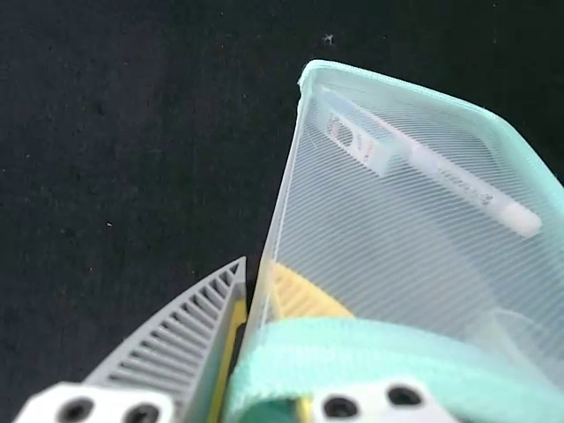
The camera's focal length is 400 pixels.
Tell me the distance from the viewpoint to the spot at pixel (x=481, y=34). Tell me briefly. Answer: It's about 0.208m away.
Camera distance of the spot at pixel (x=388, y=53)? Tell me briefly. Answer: Roughly 0.208m.
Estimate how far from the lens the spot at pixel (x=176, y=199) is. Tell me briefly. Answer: Roughly 0.209m from the viewpoint.
